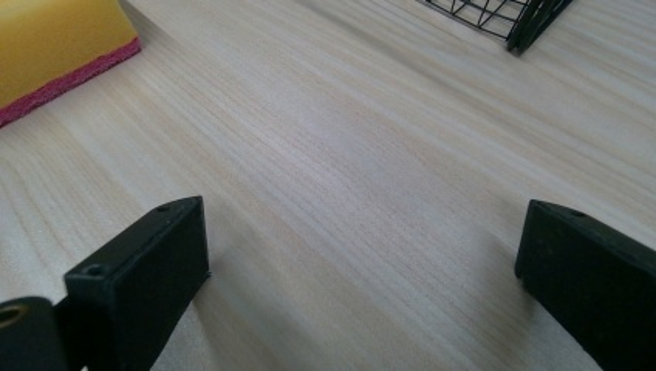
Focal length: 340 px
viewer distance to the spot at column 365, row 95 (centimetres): 12.8
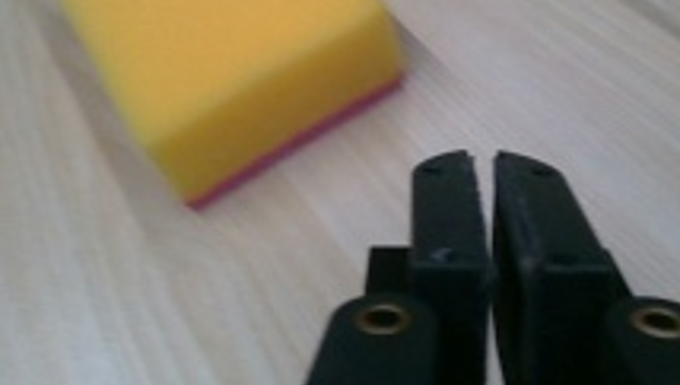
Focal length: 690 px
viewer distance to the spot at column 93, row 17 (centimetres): 19.2
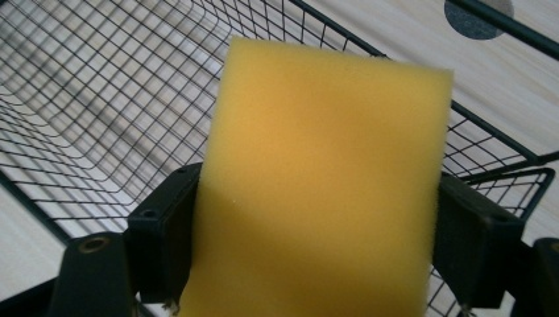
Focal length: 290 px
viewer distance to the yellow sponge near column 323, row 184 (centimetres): 7.8
